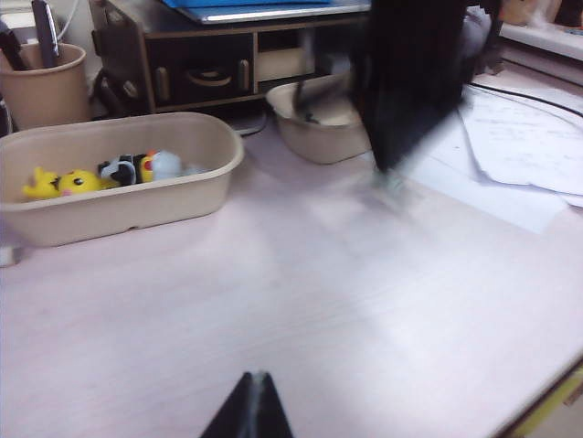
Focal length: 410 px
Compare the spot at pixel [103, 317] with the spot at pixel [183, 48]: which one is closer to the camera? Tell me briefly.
Looks like the spot at pixel [103, 317].

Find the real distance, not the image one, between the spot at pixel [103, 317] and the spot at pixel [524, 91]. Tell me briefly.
Estimated: 0.62 m.

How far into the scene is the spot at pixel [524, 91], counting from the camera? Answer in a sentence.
The spot at pixel [524, 91] sits about 0.60 m away.

